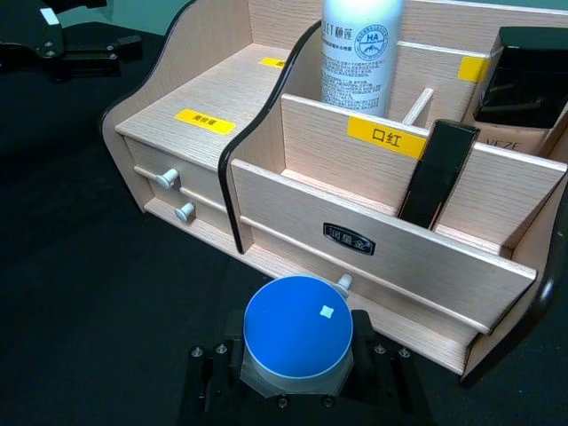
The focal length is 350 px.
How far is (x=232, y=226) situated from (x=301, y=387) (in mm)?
125

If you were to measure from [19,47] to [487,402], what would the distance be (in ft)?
1.263

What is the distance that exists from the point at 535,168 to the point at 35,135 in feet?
1.595

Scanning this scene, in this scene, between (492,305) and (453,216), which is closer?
(492,305)

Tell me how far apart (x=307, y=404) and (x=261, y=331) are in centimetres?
5.0

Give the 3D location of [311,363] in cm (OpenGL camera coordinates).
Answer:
(1.2, -6.1, -14.1)

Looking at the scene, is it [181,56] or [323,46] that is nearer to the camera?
[323,46]

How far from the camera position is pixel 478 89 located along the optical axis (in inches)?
7.31

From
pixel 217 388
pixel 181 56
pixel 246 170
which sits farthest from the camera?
pixel 181 56

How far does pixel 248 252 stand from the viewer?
0.263 meters

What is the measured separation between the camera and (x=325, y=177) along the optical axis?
24.9 centimetres

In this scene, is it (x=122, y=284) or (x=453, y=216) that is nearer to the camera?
(x=453, y=216)

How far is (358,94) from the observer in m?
0.206

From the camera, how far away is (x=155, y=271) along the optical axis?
0.865ft

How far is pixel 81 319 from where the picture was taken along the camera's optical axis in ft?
0.790

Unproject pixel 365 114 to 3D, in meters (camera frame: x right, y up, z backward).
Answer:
(0.048, 0.058, -0.202)

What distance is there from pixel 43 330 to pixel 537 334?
1.051ft

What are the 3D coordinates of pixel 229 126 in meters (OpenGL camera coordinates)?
(-0.037, 0.061, -0.244)

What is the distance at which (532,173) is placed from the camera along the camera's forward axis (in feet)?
0.549

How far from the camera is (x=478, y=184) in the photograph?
0.186m

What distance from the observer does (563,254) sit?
0.136 m

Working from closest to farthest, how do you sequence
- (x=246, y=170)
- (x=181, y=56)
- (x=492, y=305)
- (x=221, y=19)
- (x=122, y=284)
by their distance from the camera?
(x=492, y=305) < (x=246, y=170) < (x=122, y=284) < (x=181, y=56) < (x=221, y=19)

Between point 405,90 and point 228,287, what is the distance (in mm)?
184
